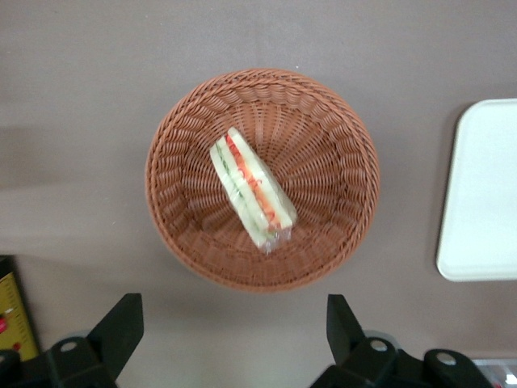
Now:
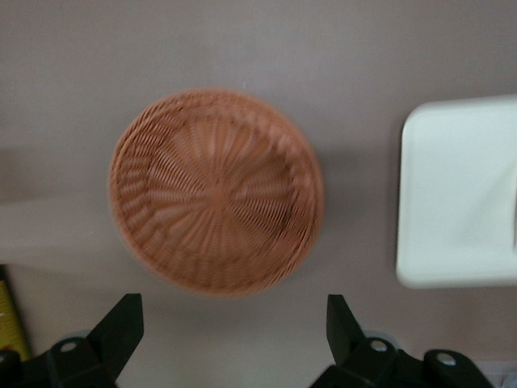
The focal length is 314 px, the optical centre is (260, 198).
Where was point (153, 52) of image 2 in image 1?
[199, 24]
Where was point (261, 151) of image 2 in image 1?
[311, 139]
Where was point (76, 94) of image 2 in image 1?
[106, 67]
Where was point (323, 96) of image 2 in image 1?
[380, 83]
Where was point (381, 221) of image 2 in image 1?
[425, 216]
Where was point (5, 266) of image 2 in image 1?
[13, 257]
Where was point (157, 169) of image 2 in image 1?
[196, 155]
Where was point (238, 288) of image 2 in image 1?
[279, 283]
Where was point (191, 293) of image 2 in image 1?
[220, 288]
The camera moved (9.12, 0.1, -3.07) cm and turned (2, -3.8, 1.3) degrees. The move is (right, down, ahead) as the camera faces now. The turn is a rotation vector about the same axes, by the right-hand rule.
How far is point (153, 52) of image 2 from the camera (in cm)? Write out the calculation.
In image 1: (199, 24)
Lens distortion: small
With the camera's turn undone = (199, 24) rotated by (-2, 3.8, -1.3) degrees = (218, 41)
Shift in x = 218 - 153 = 65 px
Pixels from centre = 218 - 260 = -42 px
Depth = (focal length * move right - pixels from centre * move ahead) / shift = (314 * 9.12 - (-42) * (-3.07)) / 65 = (2863.68 - 128.94) / 65 = 2734.74 / 65 = 42.1 cm
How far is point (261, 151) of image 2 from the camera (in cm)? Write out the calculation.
In image 1: (311, 139)
Lens distortion: small
With the camera's turn undone = (311, 139) rotated by (-2, 3.8, -1.3) degrees = (331, 148)
Shift in x = 331 - 261 = 70 px
Pixels from centre = 331 - 260 = 71 px
Depth = (focal length * move right - pixels from centre * move ahead) / shift = (314 * 9.12 - 71 * (-3.07)) / 70 = (2863.68 - (-217.97)) / 70 = 3081.65 / 70 = 44.0 cm
